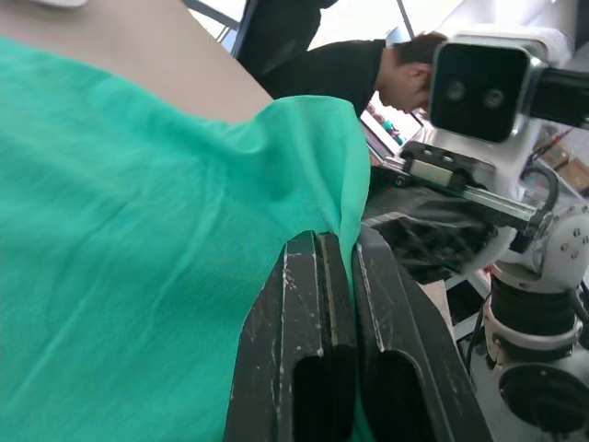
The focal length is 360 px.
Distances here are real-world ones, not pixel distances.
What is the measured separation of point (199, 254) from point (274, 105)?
2.40 inches

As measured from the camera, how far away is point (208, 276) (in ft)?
0.342

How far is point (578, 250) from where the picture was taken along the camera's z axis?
0.227m

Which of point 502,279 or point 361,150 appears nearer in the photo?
point 361,150

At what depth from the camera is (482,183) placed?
15.3 centimetres

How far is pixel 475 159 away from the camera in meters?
0.157

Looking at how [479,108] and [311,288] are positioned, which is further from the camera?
[479,108]

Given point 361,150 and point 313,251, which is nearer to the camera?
point 313,251

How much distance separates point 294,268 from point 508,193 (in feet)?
0.422

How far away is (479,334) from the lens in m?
0.308

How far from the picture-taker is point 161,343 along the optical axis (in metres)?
0.093

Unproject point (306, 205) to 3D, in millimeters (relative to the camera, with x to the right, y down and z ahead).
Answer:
(3, -4, 108)

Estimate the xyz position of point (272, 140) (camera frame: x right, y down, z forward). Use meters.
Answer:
(-0.007, -0.028, 0.126)

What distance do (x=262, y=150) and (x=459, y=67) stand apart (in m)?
0.094

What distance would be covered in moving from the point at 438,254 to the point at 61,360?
0.131m

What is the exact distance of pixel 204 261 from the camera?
0.350 feet

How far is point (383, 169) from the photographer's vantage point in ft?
0.557

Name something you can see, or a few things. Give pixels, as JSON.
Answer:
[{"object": "shorts", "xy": [184, 229]}]
